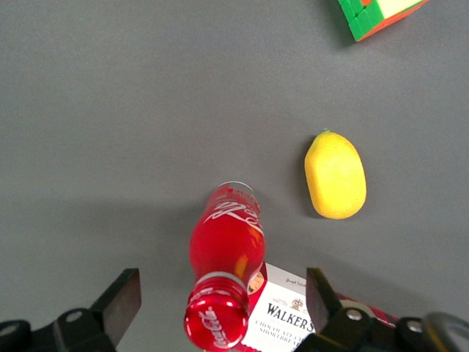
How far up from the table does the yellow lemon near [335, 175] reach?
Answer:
Around 4.4 cm
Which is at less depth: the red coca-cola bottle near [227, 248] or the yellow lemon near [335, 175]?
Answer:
The red coca-cola bottle
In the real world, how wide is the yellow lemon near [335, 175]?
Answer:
Around 5.0 cm
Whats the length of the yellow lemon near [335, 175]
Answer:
Around 8.3 cm
